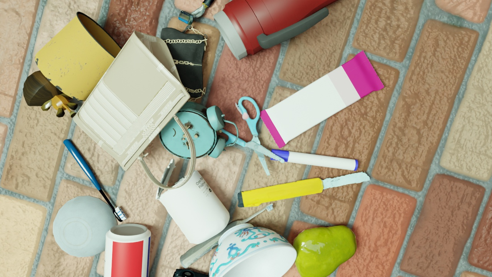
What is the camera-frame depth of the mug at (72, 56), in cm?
54.4
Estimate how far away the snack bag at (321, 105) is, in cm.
57.6
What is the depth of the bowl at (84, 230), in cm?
59.1
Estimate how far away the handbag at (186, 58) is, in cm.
56.4
